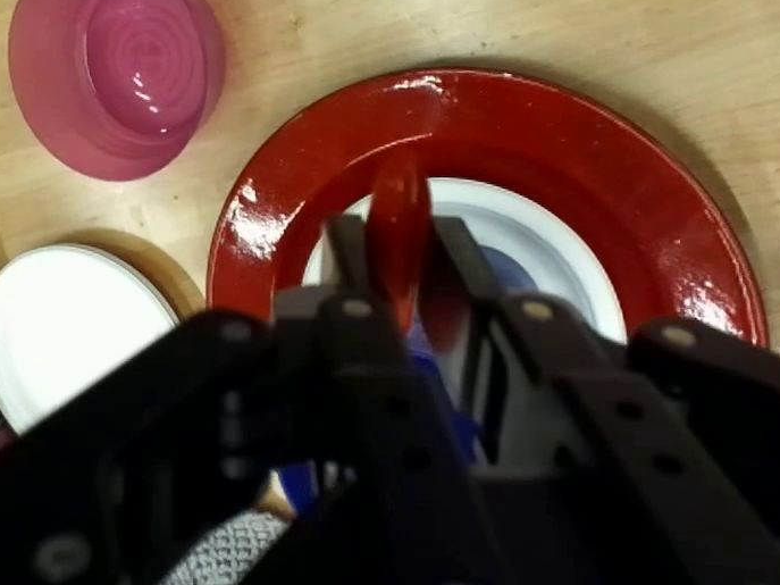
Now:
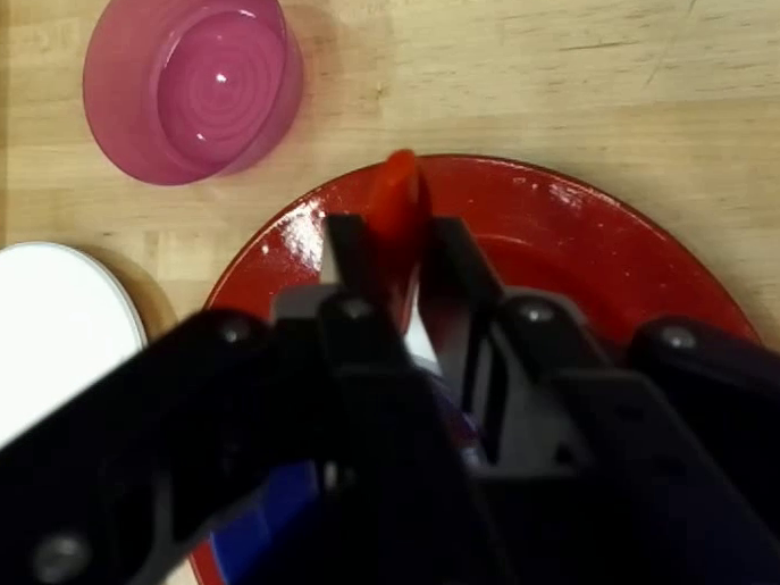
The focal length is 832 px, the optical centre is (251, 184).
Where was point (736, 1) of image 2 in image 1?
out of view
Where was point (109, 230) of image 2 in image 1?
[95, 213]
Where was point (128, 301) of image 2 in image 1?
[138, 275]
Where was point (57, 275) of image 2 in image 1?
[65, 273]
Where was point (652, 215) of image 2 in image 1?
[572, 72]
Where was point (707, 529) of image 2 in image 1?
on the gripper
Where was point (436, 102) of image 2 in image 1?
[350, 19]
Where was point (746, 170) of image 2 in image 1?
[644, 10]
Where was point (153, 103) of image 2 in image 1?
[90, 93]
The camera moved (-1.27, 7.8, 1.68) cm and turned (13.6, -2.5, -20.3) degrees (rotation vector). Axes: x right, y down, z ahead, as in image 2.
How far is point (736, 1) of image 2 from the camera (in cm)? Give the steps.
Match in image 1: out of view, so can't triangulate
Depth by eye ≈ 33.6 cm
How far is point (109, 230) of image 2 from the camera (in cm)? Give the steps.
Match in image 1: (95, 213)
Lens distortion: small
Corrected for the turn = (95, 213) rotated by (-13.6, 2.5, 20.3) degrees = (92, 359)
Parallax in y = 359 - 230 = 129 px
Pixels from centre = 359 - 184 = 175 px
Depth = (focal length * move down - pixels from centre * move ahead) / parallax = (832 * 7.8 - 175 * 1.68) / 129 = (6489.6 - 294) / 129 = 6195.6 / 129 = 48.0 cm
